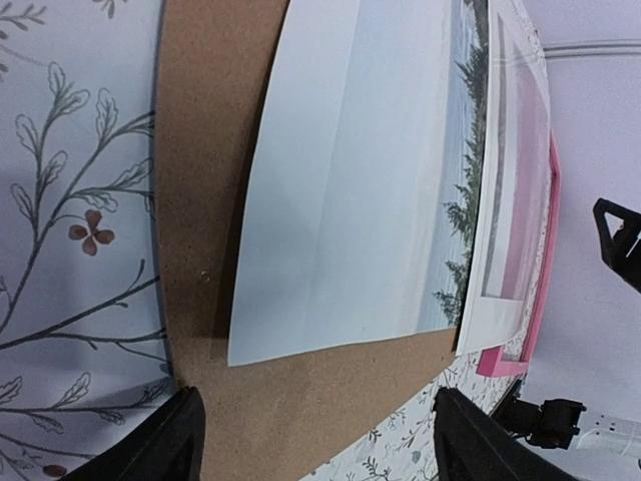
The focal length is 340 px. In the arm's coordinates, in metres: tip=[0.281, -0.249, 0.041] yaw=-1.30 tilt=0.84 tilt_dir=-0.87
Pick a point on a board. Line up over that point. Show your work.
Board: at (200, 151)
Going straight down, the gripper lands at: (252, 368)
Error right in the picture ≈ -0.015 m
Error up in the picture ≈ 0.076 m
Picture right, in the arm's axes = (cos(yaw), sin(yaw)) = (cos(-1.30), sin(-1.30)) = (0.267, -0.964)
Picture up, in the arm's axes = (-sin(yaw), cos(yaw)) = (0.964, 0.267)
Move = error right · picture right + error up · picture up = -0.015 · (0.267, -0.964) + 0.076 · (0.964, 0.267) = (0.069, 0.035) m
Target = tip + move = (0.281, -0.249) + (0.069, 0.035) = (0.350, -0.214) m
Length of the move = √(0.069² + 0.035²) = 0.077 m
Already lined up (within 0.02 m)? 0.077 ≥ 0.02, so no
